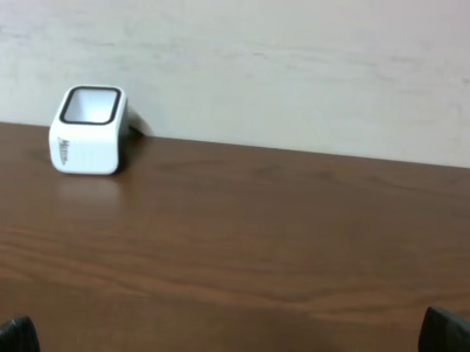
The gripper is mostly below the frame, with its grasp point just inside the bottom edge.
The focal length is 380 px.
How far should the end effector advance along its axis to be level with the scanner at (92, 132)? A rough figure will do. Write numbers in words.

Forty centimetres.

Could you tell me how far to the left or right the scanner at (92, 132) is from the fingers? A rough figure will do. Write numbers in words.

Left by seventeen centimetres.

